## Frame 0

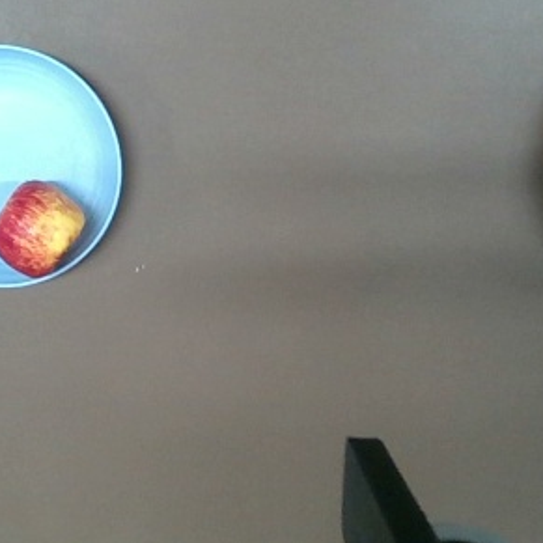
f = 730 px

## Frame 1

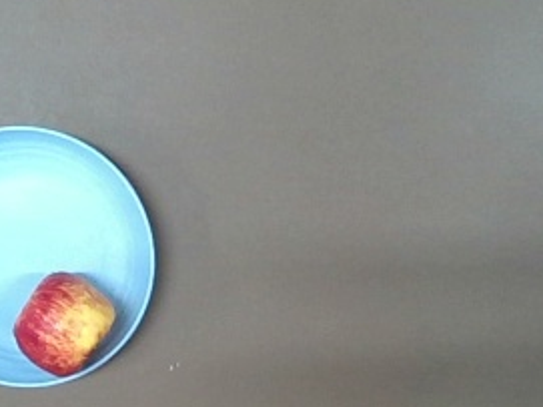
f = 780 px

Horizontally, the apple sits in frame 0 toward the left.
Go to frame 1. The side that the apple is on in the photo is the left.
